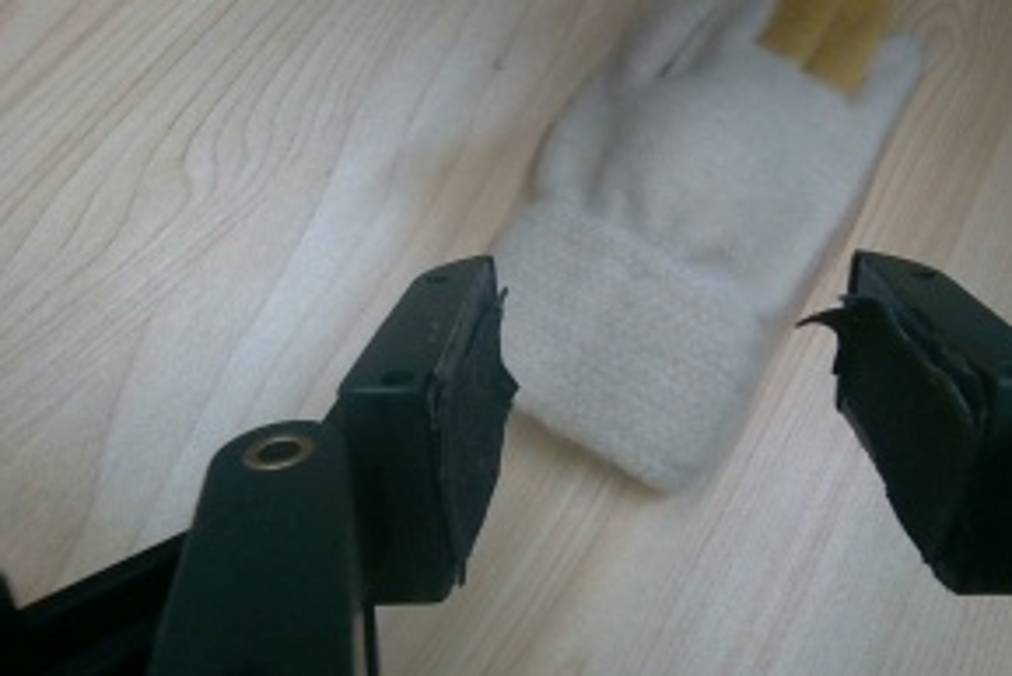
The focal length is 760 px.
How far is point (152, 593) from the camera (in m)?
0.069
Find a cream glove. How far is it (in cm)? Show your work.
Location: (709, 155)
Endpoints: (562, 118), (821, 256)
Apparent size = √((821 − 562)² + (256 − 118)²) = 293 px
Real size ≈ 8.6 cm
Depth = focal length × real size / apparent size = 760 × 8.6 / 293 = 22.3 cm
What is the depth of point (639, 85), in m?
0.223
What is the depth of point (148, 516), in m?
0.173
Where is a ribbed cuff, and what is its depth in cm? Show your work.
Location: (635, 338)
Endpoints: (568, 436), (661, 251)
Apparent size = √((661 − 568)² + (436 − 251)²) = 207 px
Real size ≈ 5.3 cm
Depth = focal length × real size / apparent size = 760 × 5.3 / 207 = 19.5 cm
